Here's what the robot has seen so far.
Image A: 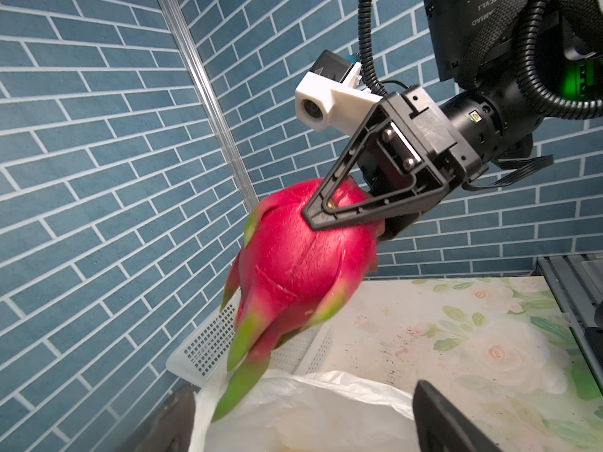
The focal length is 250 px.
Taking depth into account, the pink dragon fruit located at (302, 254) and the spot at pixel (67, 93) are 617mm apart.
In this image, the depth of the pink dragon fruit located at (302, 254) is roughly 137mm.
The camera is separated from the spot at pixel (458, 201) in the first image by 613mm.
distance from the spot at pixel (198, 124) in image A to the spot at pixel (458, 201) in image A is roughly 718mm
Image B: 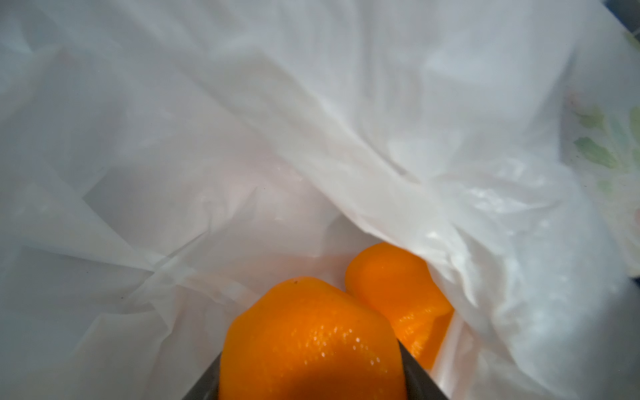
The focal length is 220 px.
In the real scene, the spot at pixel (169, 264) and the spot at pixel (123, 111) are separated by 125mm, point to point.
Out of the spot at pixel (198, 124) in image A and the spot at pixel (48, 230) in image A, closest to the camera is the spot at pixel (48, 230) in image A.
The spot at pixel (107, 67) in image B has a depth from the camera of 189mm.
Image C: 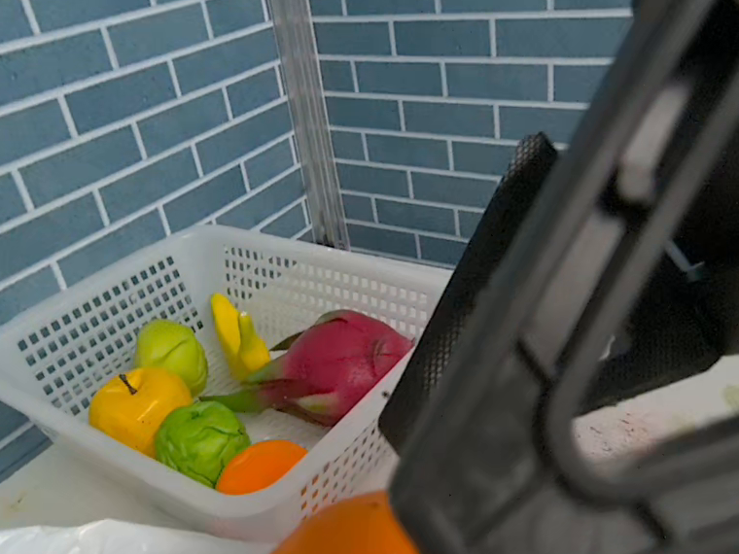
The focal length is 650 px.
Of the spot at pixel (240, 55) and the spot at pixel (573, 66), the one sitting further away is the spot at pixel (240, 55).
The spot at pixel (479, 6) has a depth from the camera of 689mm.
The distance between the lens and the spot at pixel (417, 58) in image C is 757mm.
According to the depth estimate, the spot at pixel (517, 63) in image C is 691mm from the camera.
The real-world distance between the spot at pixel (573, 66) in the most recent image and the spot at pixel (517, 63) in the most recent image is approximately 60mm.
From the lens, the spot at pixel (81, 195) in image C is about 639mm away.
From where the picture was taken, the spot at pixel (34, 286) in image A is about 409mm away.
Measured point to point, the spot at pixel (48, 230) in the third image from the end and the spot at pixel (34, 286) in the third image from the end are 89mm apart.
